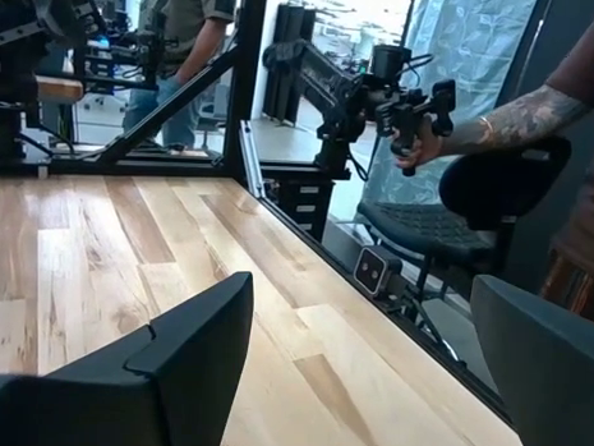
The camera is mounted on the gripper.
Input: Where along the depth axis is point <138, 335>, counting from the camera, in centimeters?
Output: 7.2 centimeters
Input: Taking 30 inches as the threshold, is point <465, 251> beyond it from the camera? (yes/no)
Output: Yes
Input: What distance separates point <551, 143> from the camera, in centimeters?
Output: 102.7 centimeters
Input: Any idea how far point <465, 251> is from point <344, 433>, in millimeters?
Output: 1035 millimeters
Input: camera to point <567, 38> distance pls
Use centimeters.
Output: 186.5 centimeters
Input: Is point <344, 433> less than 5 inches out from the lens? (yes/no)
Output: No
